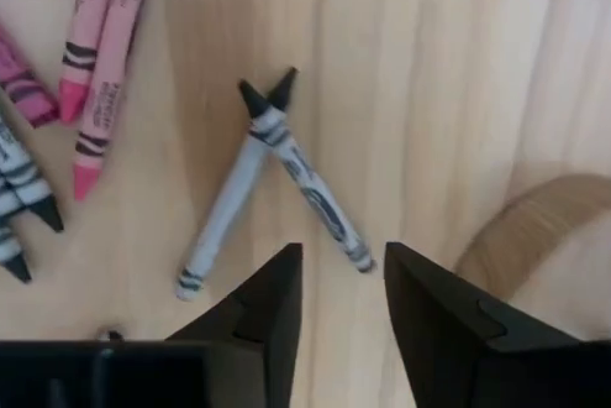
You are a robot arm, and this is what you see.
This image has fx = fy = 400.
State the distance between the gripper fingertips and the grey crayon at (269,127). Measure in centimetres. Answer in JSON.
Answer: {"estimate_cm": 5.0}
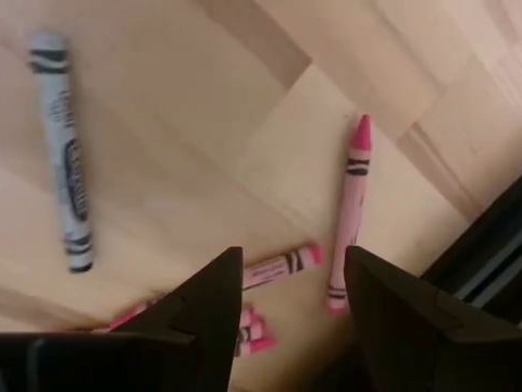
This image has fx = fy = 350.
State the distance between the gripper fingertips and the grey crayon at (47,52). Measure in centimetres. Answer in JSON.
Answer: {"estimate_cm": 9.6}
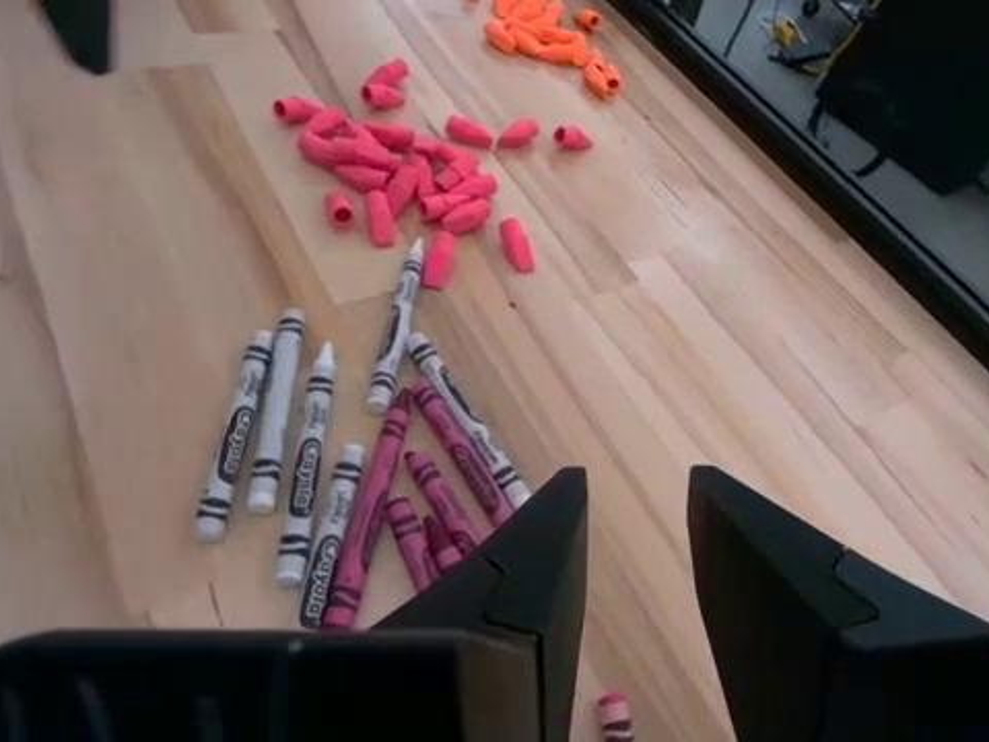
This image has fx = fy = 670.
State the distance between the gripper fingertips and the pink crayon at (371,493). Measure in centimetres. Answer in JSON.
Answer: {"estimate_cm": 13.6}
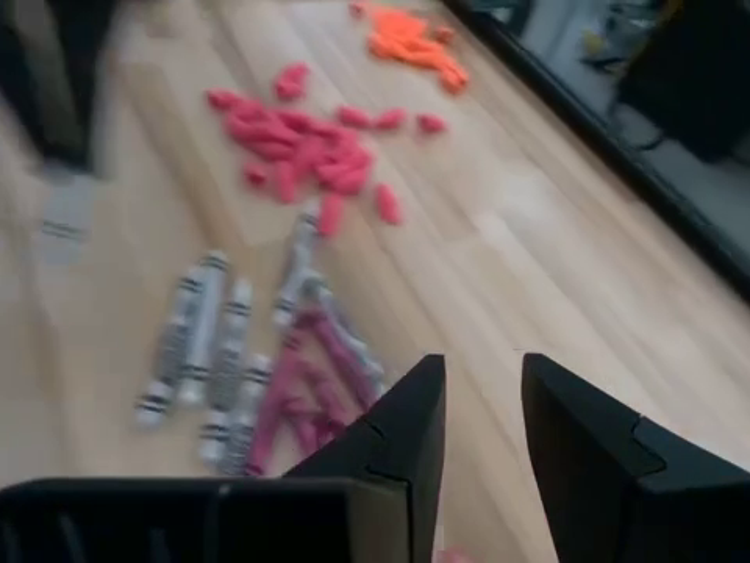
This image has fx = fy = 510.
State the distance between the gripper fingertips and the grey crayon at (157,398). Measure in centimetres. Answer in JSON.
Answer: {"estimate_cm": 16.2}
